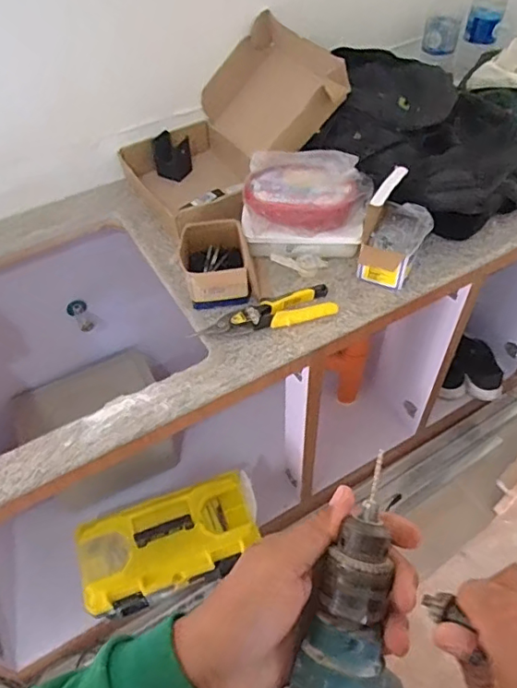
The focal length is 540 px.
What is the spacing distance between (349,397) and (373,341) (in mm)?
208

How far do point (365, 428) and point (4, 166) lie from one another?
1143 millimetres

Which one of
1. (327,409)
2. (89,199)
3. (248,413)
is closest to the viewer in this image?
(89,199)

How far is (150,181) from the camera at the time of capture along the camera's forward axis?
109.0 centimetres

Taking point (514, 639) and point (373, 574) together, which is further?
point (373, 574)

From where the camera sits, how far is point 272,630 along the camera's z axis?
310 millimetres

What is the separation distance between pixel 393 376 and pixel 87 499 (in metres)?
0.89

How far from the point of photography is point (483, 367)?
1.60 m

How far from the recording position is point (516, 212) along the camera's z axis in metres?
0.94

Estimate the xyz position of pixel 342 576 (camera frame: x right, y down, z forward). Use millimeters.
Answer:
(49, 138, 319)

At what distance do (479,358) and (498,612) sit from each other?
1.47 m

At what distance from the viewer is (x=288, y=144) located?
953 mm

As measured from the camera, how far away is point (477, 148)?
964 mm

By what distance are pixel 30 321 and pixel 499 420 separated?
54.63 inches

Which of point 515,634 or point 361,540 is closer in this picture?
point 515,634

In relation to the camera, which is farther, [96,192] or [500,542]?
[96,192]

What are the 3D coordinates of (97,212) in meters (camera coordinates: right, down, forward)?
(-0.319, -0.260, 1.067)

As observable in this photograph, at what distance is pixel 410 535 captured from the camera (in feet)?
1.10

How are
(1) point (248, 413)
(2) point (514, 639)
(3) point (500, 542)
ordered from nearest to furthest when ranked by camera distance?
1. (2) point (514, 639)
2. (3) point (500, 542)
3. (1) point (248, 413)

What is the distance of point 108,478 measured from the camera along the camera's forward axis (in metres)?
1.44

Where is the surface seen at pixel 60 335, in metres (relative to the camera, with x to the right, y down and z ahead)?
(-0.458, -0.020, 1.248)

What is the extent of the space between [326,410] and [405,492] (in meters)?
0.33

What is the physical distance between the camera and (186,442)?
4.921 feet
